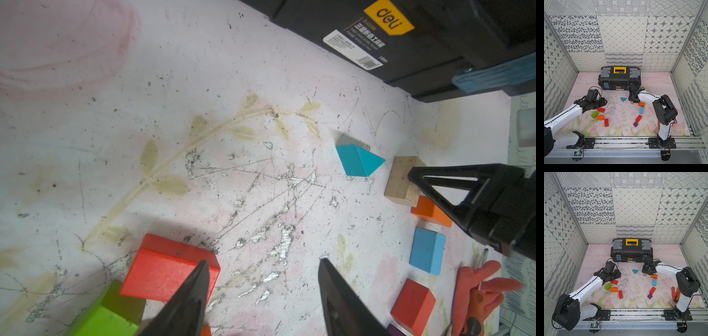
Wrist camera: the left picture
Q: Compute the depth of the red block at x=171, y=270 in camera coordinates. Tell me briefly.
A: The distance from the camera to the red block at x=171, y=270 is 13.3 cm.
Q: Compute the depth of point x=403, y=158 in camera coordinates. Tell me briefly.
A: The distance from the camera to point x=403, y=158 is 27.5 cm.
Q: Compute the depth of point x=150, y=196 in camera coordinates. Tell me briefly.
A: The distance from the camera to point x=150, y=196 is 15.3 cm.
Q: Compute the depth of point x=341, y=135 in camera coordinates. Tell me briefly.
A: The distance from the camera to point x=341, y=135 is 23.9 cm.
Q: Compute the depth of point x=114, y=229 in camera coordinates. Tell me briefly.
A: The distance from the camera to point x=114, y=229 is 14.3 cm.
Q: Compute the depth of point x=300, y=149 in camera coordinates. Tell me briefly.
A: The distance from the camera to point x=300, y=149 is 21.3 cm.
